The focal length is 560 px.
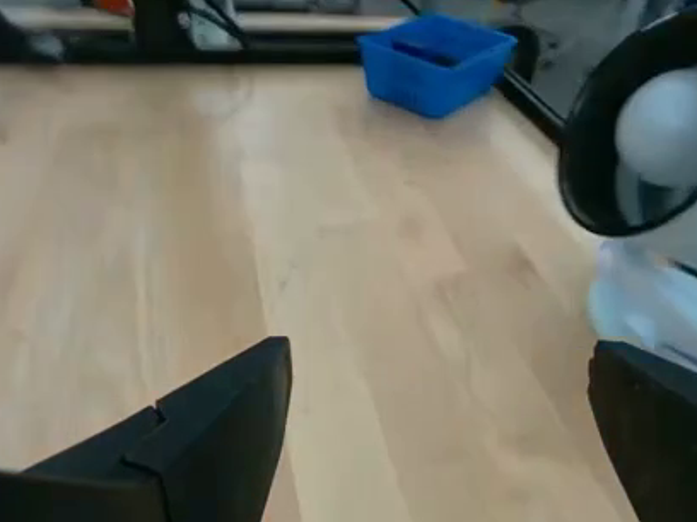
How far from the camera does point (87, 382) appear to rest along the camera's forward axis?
28.4cm

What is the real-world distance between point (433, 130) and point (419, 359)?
29.4cm

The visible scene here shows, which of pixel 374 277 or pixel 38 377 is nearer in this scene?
pixel 38 377

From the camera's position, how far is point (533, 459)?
26.2 centimetres

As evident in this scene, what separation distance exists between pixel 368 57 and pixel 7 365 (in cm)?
41.8

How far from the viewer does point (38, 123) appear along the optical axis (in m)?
0.489

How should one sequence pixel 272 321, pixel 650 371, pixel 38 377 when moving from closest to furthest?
pixel 650 371 → pixel 38 377 → pixel 272 321

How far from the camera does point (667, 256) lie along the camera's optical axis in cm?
25.6

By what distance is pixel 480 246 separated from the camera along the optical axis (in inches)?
15.51

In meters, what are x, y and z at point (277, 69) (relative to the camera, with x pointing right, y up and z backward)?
(-0.078, 0.214, -0.623)

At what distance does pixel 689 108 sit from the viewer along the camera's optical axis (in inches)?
9.53

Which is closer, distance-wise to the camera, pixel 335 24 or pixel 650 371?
pixel 650 371

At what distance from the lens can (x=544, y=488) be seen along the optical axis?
25.0 cm

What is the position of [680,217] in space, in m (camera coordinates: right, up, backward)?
(0.136, 0.018, -0.217)

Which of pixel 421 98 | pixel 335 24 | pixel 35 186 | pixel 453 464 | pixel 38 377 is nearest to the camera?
pixel 453 464

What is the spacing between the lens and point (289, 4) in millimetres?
2125

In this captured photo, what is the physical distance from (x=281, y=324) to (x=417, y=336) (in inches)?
3.13

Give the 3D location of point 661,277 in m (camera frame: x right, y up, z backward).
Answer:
(0.163, -0.008, -0.276)

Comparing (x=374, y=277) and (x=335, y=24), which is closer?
(x=374, y=277)

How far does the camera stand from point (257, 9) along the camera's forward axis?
6.885ft

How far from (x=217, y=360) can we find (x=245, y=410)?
22.7cm

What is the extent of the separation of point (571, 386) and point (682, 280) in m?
0.081

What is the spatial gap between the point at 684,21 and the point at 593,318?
171 mm
